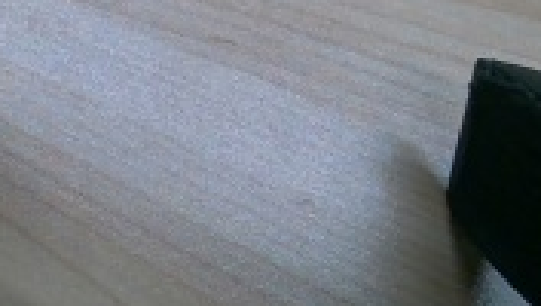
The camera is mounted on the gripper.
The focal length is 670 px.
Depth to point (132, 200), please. 0.100 metres.
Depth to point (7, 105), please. 0.101 metres.
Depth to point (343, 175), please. 0.109 metres.
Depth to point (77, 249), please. 0.096 metres.
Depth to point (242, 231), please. 0.102 metres.
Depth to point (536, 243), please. 0.085 metres.
